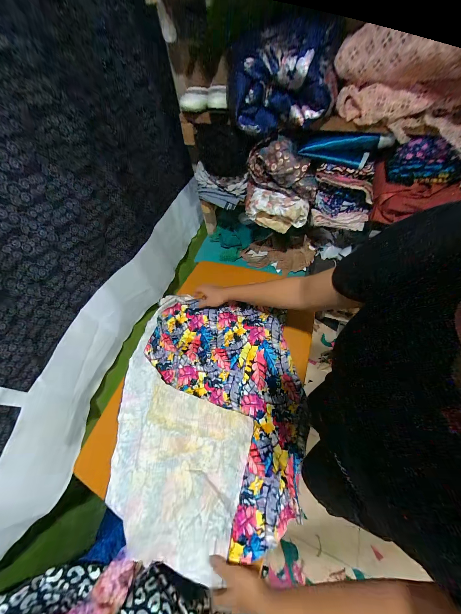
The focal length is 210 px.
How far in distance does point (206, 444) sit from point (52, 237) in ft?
1.913

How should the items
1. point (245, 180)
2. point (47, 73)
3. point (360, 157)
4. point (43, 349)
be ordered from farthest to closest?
point (245, 180)
point (360, 157)
point (43, 349)
point (47, 73)

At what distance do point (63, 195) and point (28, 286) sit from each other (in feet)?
0.683

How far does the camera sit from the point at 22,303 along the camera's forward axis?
1.427 ft

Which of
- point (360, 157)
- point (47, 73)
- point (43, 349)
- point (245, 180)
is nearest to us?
point (47, 73)

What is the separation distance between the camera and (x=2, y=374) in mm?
416

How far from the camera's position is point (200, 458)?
1.599ft

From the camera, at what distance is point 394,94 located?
19.26 inches

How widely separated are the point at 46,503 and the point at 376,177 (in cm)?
126.3

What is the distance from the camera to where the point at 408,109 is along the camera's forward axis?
50.2cm

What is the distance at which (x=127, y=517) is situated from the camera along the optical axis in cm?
44.1

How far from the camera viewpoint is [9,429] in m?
0.427

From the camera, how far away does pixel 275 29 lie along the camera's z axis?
465mm

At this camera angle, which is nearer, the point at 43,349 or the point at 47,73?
the point at 47,73

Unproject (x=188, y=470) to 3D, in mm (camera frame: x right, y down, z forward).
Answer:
(-96, 371, 477)

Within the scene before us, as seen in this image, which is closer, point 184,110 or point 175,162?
point 184,110

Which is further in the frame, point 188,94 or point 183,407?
point 188,94

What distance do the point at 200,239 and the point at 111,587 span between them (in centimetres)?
116.4

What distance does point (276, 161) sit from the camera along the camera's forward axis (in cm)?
62.9

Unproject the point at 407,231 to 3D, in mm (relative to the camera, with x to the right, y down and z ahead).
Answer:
(487, -208, 582)

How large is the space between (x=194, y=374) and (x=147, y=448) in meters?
0.197

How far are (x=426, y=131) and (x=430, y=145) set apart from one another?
34 millimetres

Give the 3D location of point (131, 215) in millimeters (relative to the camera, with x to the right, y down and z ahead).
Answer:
(-294, -272, 625)
